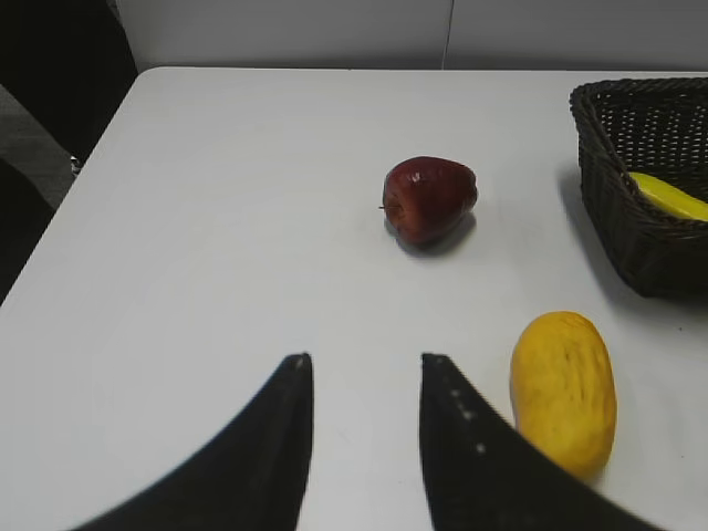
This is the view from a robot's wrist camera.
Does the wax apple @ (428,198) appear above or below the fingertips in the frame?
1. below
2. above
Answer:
2.
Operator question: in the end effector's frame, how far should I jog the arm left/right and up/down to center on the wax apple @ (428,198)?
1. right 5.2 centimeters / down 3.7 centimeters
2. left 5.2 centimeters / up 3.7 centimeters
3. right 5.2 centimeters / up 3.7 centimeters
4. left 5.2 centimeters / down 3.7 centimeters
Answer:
1.
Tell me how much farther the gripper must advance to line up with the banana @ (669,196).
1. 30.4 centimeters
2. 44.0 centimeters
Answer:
1.
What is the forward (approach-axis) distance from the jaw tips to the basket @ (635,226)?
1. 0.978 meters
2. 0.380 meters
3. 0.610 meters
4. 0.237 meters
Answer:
4.
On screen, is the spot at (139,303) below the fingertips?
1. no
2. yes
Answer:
1.
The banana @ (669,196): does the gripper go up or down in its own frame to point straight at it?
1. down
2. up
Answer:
1.
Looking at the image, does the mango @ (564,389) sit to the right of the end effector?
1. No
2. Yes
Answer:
2.
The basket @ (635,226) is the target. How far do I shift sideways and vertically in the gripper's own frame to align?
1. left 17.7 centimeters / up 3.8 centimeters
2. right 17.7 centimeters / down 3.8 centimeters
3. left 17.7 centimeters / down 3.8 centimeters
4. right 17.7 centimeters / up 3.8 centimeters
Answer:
2.
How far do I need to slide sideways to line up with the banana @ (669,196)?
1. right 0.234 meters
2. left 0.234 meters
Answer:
1.
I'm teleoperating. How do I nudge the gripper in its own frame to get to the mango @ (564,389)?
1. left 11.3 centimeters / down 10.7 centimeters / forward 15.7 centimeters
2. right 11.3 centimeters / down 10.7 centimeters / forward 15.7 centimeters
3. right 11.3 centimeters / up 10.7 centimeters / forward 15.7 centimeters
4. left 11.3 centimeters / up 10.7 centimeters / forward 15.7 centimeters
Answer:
2.
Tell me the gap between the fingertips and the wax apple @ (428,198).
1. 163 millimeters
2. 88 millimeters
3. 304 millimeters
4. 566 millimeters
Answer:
3.
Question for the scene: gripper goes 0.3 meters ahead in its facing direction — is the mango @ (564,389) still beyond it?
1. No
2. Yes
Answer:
1.
